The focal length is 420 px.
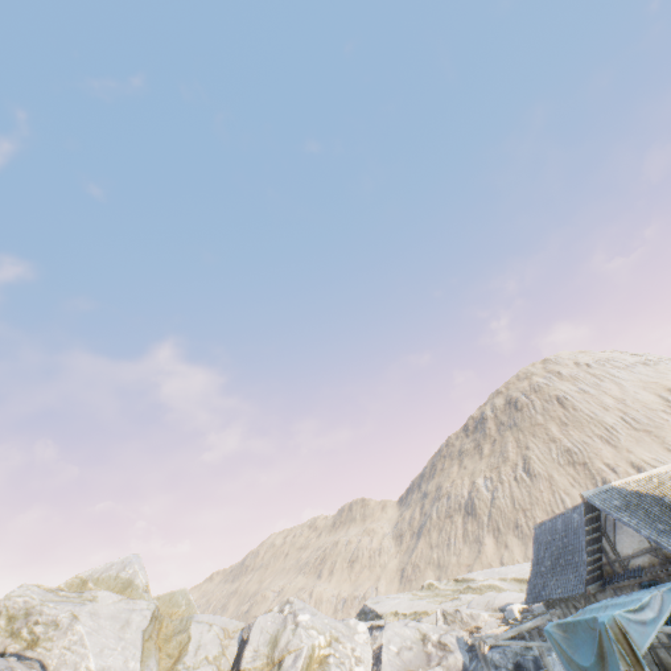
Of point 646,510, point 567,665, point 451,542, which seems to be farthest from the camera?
point 451,542

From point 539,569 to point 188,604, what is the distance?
77.5 ft

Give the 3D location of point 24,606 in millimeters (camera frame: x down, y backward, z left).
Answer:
(13193, -22113, 14868)

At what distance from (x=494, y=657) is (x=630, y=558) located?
432 inches

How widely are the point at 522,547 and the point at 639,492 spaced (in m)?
59.7

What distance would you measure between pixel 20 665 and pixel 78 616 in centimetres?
254

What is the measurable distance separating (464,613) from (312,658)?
10481mm

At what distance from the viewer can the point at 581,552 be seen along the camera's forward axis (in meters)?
17.8

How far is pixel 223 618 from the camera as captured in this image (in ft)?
86.1

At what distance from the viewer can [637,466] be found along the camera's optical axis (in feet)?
208

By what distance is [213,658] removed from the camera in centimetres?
2343

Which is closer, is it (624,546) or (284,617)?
(624,546)

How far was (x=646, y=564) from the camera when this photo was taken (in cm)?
1410

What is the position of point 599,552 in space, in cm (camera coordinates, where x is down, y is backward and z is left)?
(853, -1579, -1040)

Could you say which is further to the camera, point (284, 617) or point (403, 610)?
point (403, 610)

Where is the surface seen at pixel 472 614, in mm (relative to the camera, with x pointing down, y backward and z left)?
(17639, -26199, -8799)

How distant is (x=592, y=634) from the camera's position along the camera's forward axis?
40.1 feet

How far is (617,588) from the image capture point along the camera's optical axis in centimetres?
1503

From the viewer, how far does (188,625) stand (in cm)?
2489

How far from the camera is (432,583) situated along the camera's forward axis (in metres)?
36.5

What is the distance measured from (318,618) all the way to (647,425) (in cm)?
7410

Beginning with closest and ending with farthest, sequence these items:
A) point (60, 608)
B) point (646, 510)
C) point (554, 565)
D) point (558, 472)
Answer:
point (646, 510)
point (554, 565)
point (60, 608)
point (558, 472)

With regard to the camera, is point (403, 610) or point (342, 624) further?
point (403, 610)
